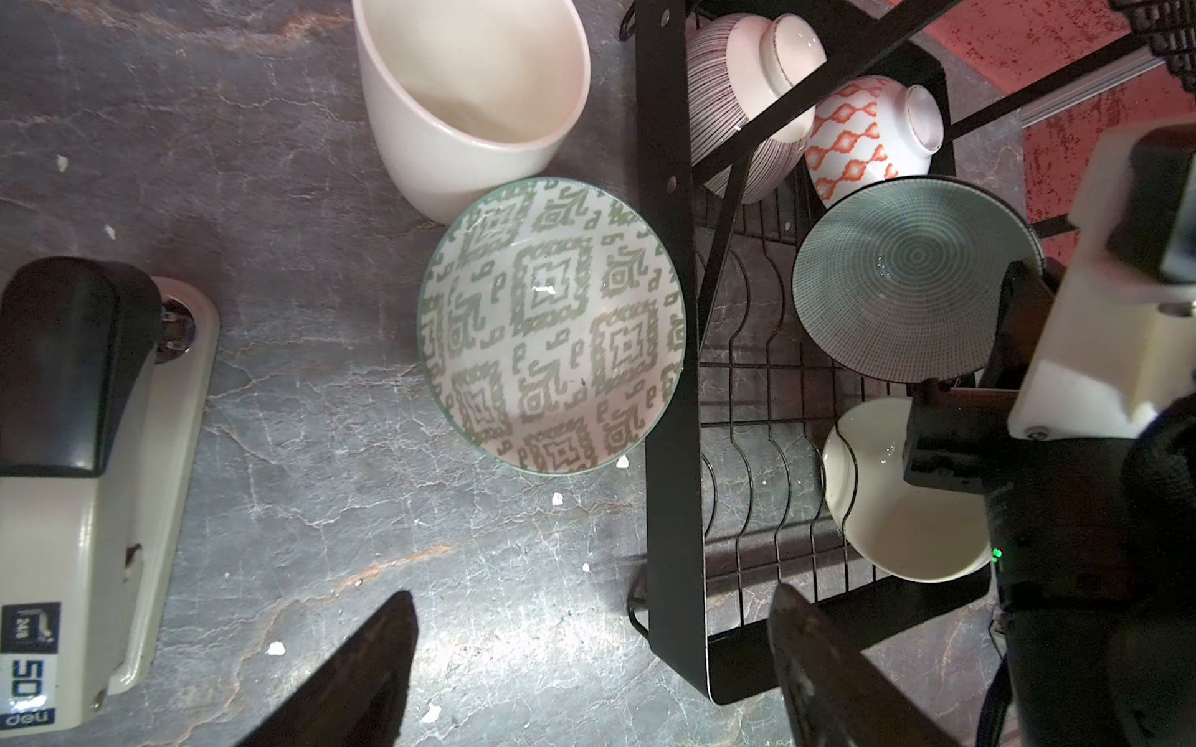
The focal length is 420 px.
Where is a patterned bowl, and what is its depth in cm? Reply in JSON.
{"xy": [550, 297], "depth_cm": 22.5}
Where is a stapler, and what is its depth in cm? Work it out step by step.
Position in the image: (109, 333)
Opposite edges: (109, 262), (109, 695)
Size in pixels = 695 − 262 = 433 px
Physical size ≈ 14.6 cm
Depth = focal length × physical size / size in pixels = 420 × 14.6 / 433 = 14.2 cm
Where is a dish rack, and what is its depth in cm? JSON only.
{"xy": [741, 525], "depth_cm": 31.0}
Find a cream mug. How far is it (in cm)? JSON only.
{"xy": [475, 71], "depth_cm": 20.5}
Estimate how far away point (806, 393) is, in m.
0.35
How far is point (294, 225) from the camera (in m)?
0.21
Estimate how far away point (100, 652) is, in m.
0.15
